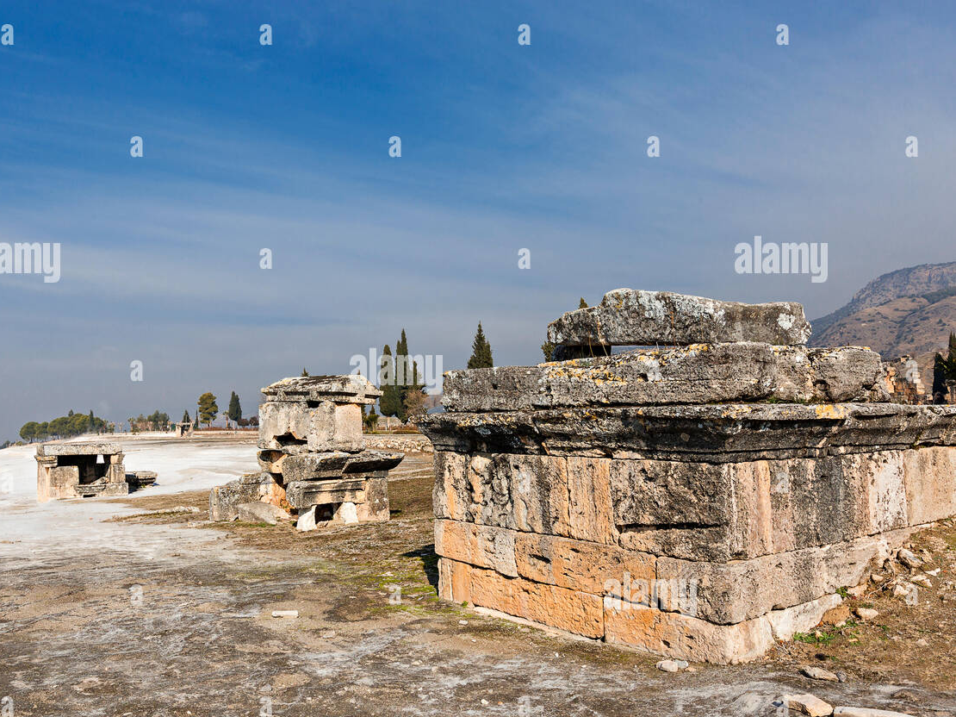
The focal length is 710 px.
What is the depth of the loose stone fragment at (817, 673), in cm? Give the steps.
Opposite edges: (799, 671), (839, 677)
Actual span ≈ 22.0 cm
Span in pixels = √((839 - 799)² + (677 - 671)²) = 40 px
Depth = focal length × actual span / span in pixels = 710 × 22.0 / 40 = 390.5 cm
